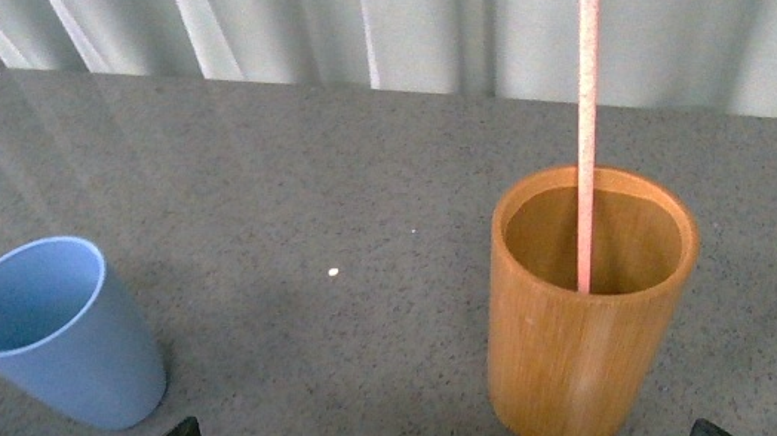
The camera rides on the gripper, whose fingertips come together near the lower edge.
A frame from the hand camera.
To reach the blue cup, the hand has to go left.
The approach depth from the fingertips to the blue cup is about 20.9 centimetres.
